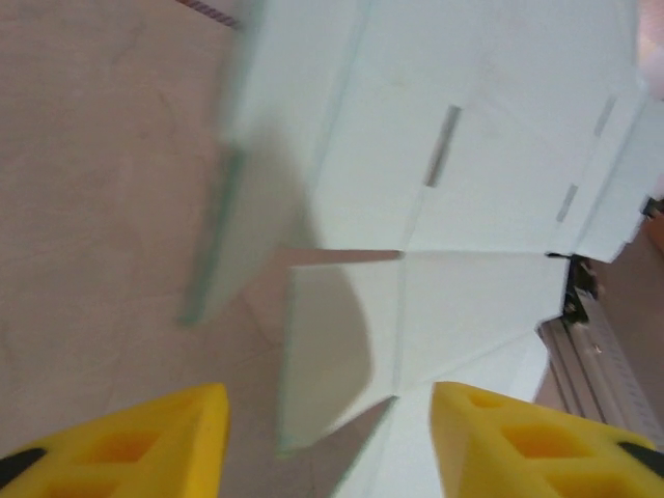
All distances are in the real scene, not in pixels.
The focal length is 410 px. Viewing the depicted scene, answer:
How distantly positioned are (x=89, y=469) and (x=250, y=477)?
20.0 centimetres

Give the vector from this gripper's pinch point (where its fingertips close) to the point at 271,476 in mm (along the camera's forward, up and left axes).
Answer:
(144, -97, 33)

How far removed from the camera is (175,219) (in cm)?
32.7

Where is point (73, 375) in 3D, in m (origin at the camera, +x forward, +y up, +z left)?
(0.226, -0.070, 0.141)

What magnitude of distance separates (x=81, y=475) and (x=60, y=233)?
26.6cm

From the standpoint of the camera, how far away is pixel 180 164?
0.368 metres

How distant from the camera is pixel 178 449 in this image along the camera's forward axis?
0.065 metres

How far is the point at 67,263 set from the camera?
0.869 ft

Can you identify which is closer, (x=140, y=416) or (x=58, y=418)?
(x=140, y=416)

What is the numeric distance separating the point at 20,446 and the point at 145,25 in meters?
0.484

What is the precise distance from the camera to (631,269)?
26.59 inches

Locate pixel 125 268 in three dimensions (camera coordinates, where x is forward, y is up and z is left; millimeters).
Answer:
(281, -12, 139)

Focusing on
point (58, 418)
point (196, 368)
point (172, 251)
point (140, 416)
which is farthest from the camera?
point (172, 251)

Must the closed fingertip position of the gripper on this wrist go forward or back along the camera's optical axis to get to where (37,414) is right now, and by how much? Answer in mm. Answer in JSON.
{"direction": "forward", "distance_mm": 114}

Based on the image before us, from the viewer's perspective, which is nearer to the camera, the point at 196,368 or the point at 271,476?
the point at 271,476

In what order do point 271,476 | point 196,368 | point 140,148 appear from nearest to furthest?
point 271,476 < point 196,368 < point 140,148

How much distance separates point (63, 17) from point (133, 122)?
6.97 inches

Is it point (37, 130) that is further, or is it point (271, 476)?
point (37, 130)

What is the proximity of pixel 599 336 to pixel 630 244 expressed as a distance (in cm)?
36.9

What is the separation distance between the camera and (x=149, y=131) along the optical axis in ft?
1.244

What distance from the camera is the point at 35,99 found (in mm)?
343

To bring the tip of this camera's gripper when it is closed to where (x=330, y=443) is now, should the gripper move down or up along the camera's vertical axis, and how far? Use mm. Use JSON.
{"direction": "down", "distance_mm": 91}

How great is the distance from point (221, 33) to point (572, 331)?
1.971ft

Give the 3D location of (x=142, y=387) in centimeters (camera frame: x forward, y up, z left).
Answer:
(23.7, -8.0, 10.8)

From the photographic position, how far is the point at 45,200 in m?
0.286

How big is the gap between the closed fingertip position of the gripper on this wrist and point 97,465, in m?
0.048

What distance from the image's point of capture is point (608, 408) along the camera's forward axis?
1.351 ft
